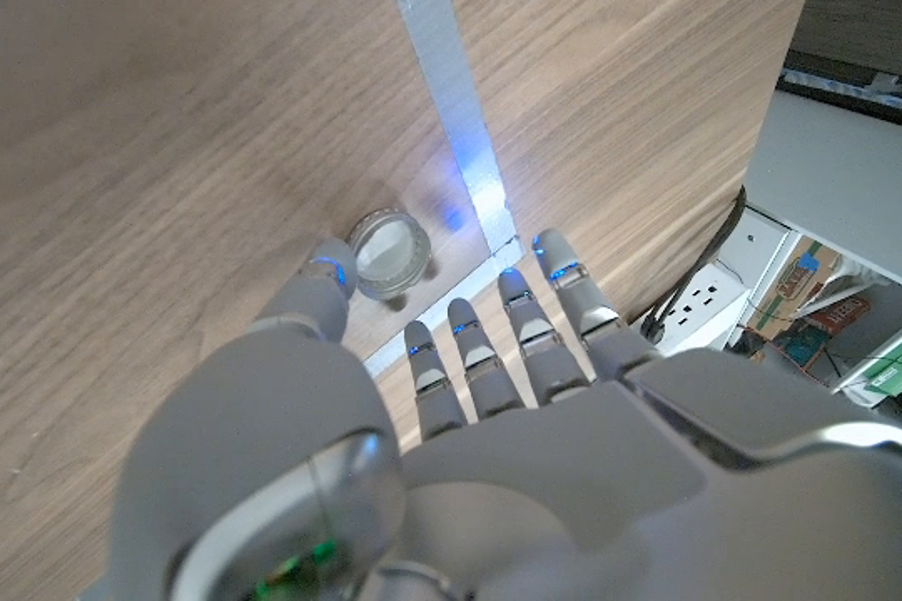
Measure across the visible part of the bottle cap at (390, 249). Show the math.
Physical size ≈ 4.0 cm
Opposite edges: (383, 209), (398, 294)
Size in the image = √((398 - 383)² + (294 - 209)²) = 86 px
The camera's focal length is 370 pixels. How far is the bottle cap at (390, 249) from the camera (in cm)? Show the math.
Distance from the camera = focal length · physical size / size in the image = 370 · 4.0 / 86 = 17.2 cm
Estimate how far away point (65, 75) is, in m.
0.098
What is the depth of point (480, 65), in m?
0.147
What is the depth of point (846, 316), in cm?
145.3
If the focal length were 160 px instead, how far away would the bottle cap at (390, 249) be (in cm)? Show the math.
Distance from the camera = focal length · physical size / size in the image = 160 · 4.0 / 86 = 7.4 cm
